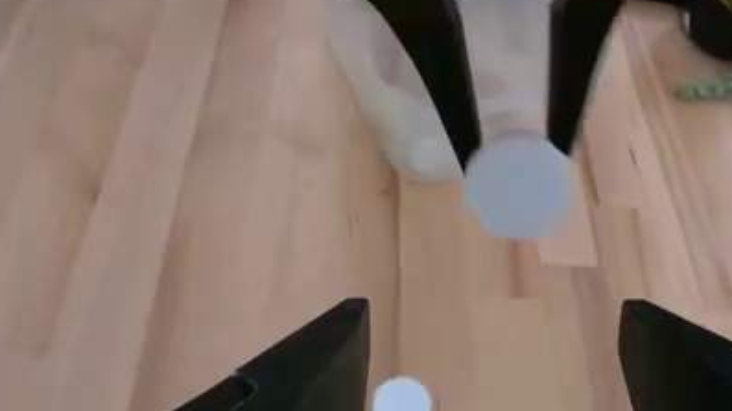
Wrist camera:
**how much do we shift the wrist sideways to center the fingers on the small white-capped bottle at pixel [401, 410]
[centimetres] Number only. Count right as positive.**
-3.1

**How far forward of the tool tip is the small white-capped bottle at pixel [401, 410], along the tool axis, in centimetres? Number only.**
12.1

